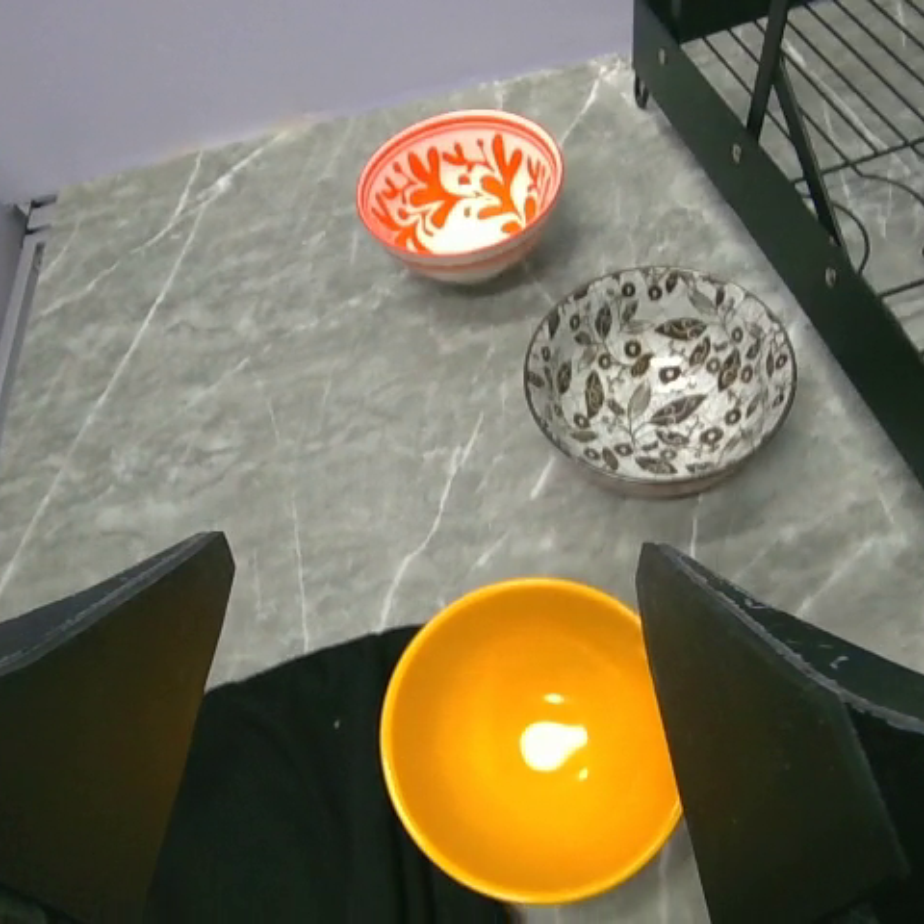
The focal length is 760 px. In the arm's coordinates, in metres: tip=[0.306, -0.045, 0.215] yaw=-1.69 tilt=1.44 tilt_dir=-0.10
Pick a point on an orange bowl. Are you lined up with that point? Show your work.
Orange bowl: pixel (526, 755)
Where the gripper would land if it went straight down: (518, 743)
Offset right in the image ≈ 0.003 m
Offset up in the image ≈ -0.005 m
Image right, in the arm's axes = (cos(yaw), sin(yaw)) = (cos(-1.69), sin(-1.69)) = (-0.119, -0.993)
Image up, in the arm's axes = (-sin(yaw), cos(yaw)) = (0.993, -0.119)
Move = offset right × image right + offset up × image up = 0.003 × (-0.119, -0.993) + (-0.005) × (0.993, -0.119) = (-0.005, -0.002) m
Goal = tip + move = (0.306, -0.045) + (-0.005, -0.002) = (0.301, -0.047) m
Length of the move = √((-0.005)² + (-0.002)²) = 0.005 m
Lined up (within 0.02 m)? 0.005 < 0.02, so yes
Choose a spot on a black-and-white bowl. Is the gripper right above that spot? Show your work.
Black-and-white bowl: pixel (659, 370)
Where the gripper would land if it went straight down: (518, 743)
Offset right in the image ≈ 0.076 m
Offset up in the image ≈ 0.179 m
Image right, in the arm's axes = (cos(yaw), sin(yaw)) = (cos(-1.69), sin(-1.69)) = (-0.119, -0.993)
Image up, in the arm's axes = (-sin(yaw), cos(yaw)) = (0.993, -0.119)
Move = offset right × image right + offset up × image up = 0.076 × (-0.119, -0.993) + 0.179 × (0.993, -0.119) = (0.169, -0.097) m
Goal = tip + move = (0.306, -0.045) + (0.169, -0.097) = (0.475, -0.142) m
Length of the move = √(0.169² + (-0.097)²) = 0.195 m
Lined up (within 0.02 m)? 0.195 ≥ 0.02, so no
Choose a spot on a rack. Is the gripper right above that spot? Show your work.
Rack: pixel (890, 145)
Where the gripper would land if it went straight down: (518, 743)
Offset right in the image ≈ 0.232 m
Offset up in the image ≈ 0.337 m
Image right, in the arm's axes = (cos(yaw), sin(yaw)) = (cos(-1.69), sin(-1.69)) = (-0.119, -0.993)
Image up, in the arm's axes = (-sin(yaw), cos(yaw)) = (0.993, -0.119)
Move = offset right × image right + offset up × image up = 0.232 × (-0.119, -0.993) + 0.337 × (0.993, -0.119) = (0.307, -0.270) m
Goal = tip + move = (0.306, -0.045) + (0.307, -0.270) = (0.613, -0.315) m
Length of the move = √(0.307² + (-0.270)²) = 0.409 m
Lined up (within 0.02 m)? 0.409 ≥ 0.02, so no
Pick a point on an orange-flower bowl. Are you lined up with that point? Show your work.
Orange-flower bowl: pixel (457, 193)
Where the gripper would land if it went straight down: (518, 743)
Offset right in the image ≈ -0.027 m
Offset up in the image ≈ 0.319 m
Image right, in the arm's axes = (cos(yaw), sin(yaw)) = (cos(-1.69), sin(-1.69)) = (-0.119, -0.993)
Image up, in the arm's axes = (-sin(yaw), cos(yaw)) = (0.993, -0.119)
Move = offset right × image right + offset up × image up = -0.027 × (-0.119, -0.993) + 0.319 × (0.993, -0.119) = (0.320, -0.011) m
Goal = tip + move = (0.306, -0.045) + (0.320, -0.011) = (0.626, -0.056) m
Length of the move = √(0.320² + (-0.011)²) = 0.320 m
Lined up (within 0.02 m)? 0.320 ≥ 0.02, so no
